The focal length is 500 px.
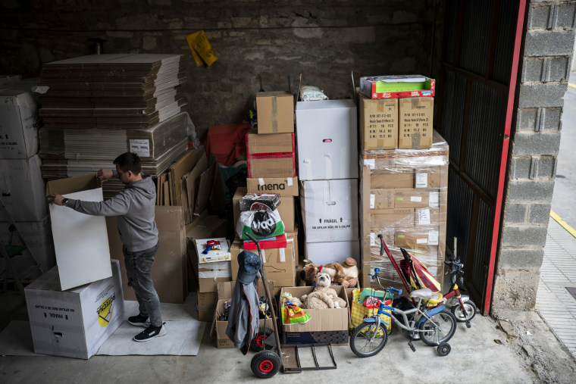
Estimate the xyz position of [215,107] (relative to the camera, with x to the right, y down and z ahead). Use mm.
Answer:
(-951, -1115, 6574)

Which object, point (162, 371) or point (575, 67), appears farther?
point (575, 67)

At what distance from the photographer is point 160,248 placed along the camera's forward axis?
4.89 metres

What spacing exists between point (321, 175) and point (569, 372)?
8.47 ft

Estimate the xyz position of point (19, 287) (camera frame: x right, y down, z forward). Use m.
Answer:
(-2.62, 0.93, 4.89)

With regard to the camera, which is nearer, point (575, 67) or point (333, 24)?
point (333, 24)

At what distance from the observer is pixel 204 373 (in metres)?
3.93

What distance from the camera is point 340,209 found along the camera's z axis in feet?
16.1

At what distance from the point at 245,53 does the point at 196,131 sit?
1211 millimetres

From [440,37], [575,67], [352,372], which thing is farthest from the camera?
[575,67]

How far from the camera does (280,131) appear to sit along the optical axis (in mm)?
4699

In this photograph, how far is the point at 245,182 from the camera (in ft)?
19.7

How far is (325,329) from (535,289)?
6.43 feet

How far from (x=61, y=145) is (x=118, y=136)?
644mm

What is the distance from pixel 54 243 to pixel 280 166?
208 cm

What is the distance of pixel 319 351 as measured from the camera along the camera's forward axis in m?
4.15

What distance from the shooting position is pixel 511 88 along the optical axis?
392 cm

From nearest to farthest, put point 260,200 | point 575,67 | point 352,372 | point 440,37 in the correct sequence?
point 352,372
point 260,200
point 440,37
point 575,67

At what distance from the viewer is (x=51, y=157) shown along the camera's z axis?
5219 mm

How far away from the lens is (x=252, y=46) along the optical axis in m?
6.34

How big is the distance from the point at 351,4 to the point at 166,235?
360 centimetres

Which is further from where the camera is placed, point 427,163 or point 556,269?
point 556,269

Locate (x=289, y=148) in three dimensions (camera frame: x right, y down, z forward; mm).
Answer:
(11, -412, 4777)
